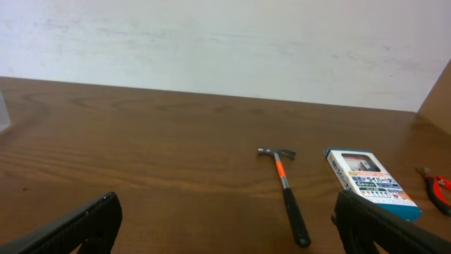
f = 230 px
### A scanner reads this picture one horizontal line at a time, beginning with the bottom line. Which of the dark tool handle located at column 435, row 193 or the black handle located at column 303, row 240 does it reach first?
the black handle

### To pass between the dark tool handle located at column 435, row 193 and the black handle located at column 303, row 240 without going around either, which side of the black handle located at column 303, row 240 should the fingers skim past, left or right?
right

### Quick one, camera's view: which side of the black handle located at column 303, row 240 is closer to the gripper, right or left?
left

